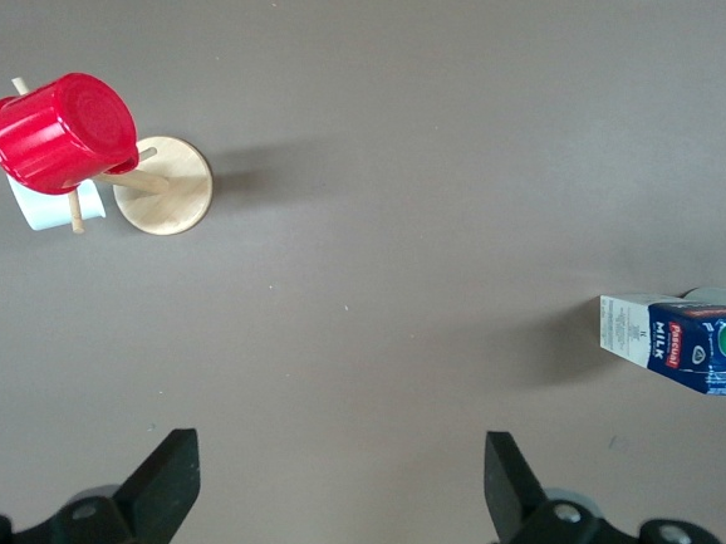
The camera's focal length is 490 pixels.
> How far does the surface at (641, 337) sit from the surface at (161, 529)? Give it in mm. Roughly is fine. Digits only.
550
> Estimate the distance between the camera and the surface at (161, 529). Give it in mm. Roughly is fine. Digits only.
127
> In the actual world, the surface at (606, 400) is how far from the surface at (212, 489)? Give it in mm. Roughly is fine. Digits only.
548
